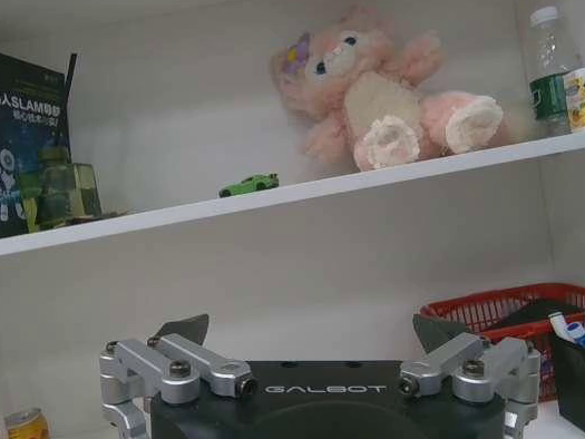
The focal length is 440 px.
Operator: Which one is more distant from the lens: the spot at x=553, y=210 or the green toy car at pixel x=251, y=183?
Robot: spot at x=553, y=210
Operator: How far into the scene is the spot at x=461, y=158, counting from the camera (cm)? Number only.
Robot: 49.9
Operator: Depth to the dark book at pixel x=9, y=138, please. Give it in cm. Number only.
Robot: 59.8
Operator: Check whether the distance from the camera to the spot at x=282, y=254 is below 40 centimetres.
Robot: No.
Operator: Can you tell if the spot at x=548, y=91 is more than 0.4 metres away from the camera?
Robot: Yes.
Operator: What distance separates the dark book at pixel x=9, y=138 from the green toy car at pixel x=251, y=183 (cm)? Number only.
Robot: 34.4
